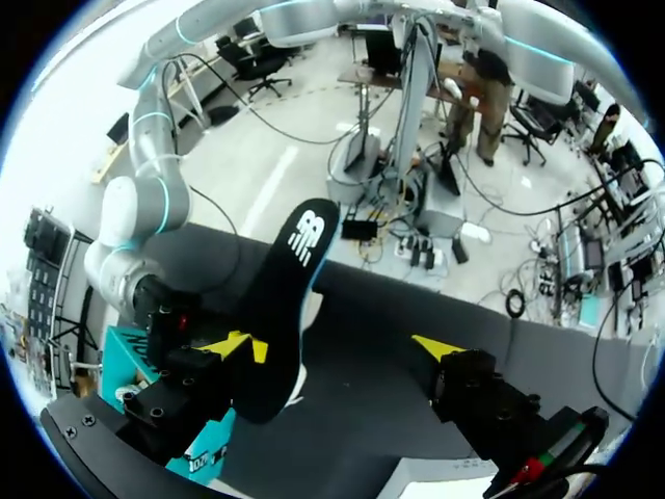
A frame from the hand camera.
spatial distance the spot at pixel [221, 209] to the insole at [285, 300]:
1.7m
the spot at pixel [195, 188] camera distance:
1.7m
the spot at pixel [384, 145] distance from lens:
1.6m
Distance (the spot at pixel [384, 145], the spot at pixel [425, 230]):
0.9m
